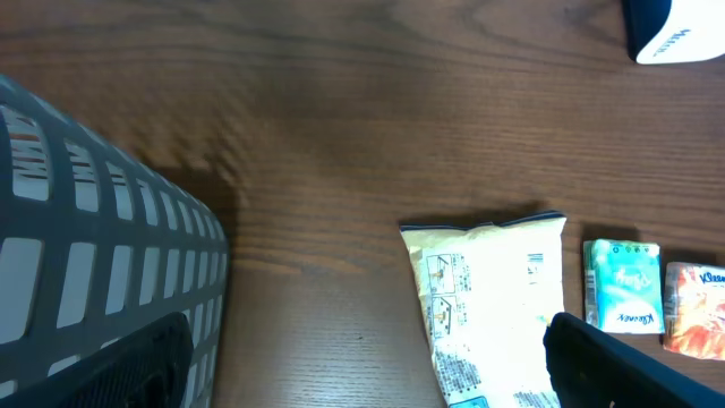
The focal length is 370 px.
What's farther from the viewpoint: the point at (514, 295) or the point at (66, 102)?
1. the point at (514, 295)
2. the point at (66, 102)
2
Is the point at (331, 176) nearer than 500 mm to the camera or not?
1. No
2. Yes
2
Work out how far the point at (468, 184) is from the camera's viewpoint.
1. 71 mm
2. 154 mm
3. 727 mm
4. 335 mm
4
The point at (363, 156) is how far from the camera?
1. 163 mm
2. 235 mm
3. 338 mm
3
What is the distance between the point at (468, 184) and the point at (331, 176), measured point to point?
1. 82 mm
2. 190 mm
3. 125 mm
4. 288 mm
3
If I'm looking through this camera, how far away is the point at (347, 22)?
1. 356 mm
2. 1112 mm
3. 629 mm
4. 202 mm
1
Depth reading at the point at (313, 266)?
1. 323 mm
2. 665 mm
1
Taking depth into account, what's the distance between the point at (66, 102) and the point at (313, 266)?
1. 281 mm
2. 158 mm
1
